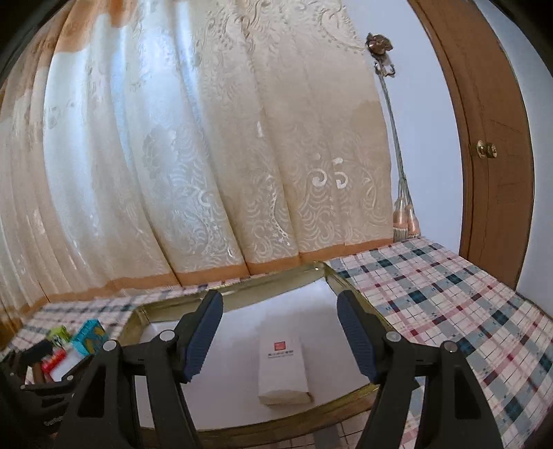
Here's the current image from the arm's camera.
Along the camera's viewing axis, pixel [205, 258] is 369 millimeters out.
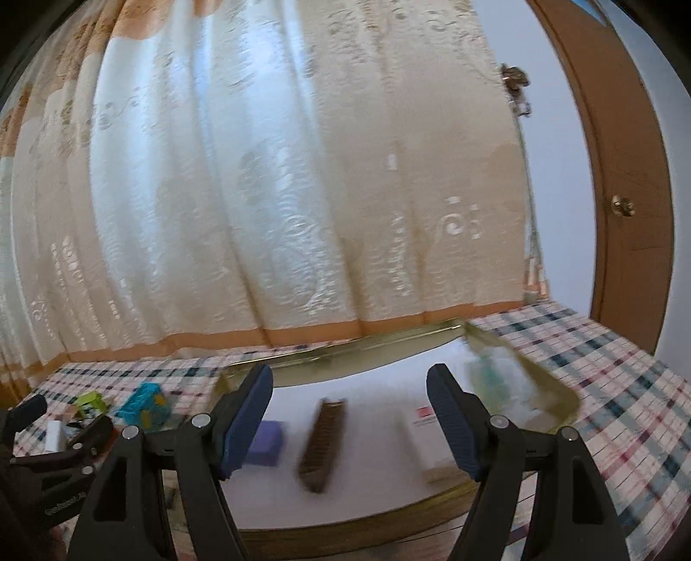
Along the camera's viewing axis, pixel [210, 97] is 267 millimeters out.
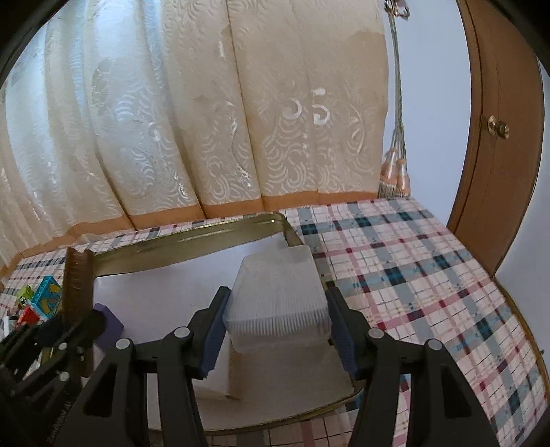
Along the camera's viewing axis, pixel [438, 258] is 220 millimeters out.
